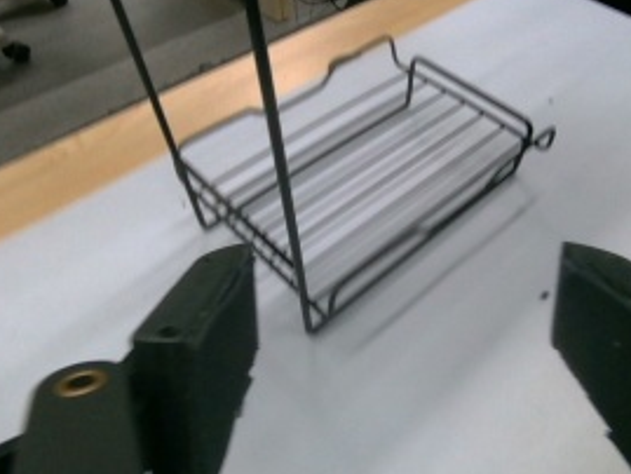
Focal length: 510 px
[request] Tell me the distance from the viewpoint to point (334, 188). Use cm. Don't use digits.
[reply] thirty-six centimetres
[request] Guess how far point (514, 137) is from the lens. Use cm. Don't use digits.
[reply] thirty-nine centimetres
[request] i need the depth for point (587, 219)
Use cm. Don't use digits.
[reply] thirty-three centimetres
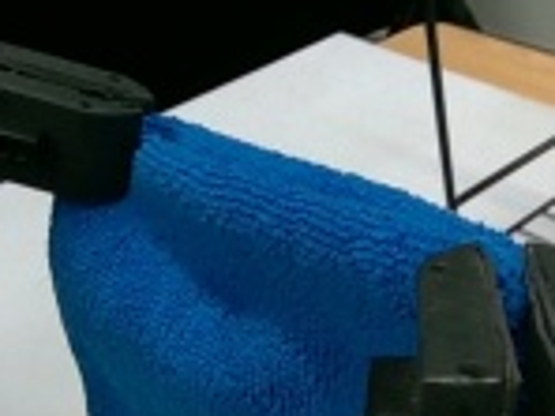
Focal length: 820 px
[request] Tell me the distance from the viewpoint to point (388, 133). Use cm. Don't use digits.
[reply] fifty-four centimetres
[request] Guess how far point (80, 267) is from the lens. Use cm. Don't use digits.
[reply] twenty centimetres
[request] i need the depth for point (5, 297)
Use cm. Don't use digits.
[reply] forty-seven centimetres
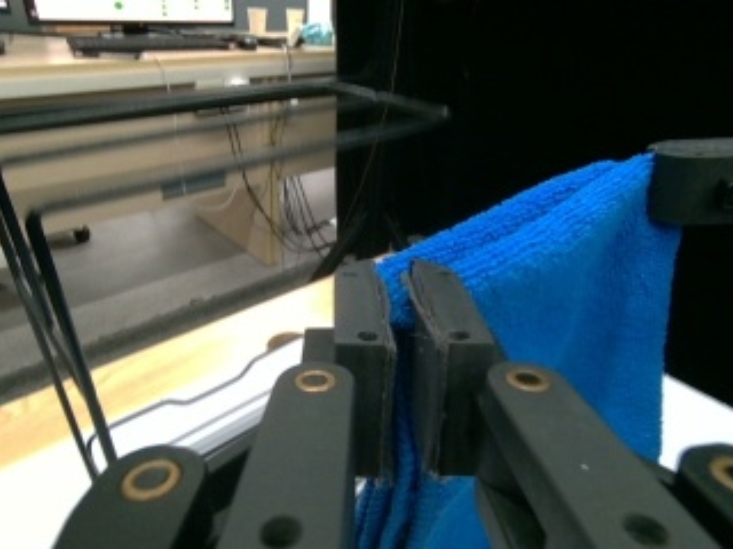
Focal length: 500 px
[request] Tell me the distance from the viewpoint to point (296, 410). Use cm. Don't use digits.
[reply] six centimetres
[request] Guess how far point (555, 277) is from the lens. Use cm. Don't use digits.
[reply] fourteen centimetres
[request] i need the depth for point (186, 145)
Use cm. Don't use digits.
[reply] one hundred forty-three centimetres
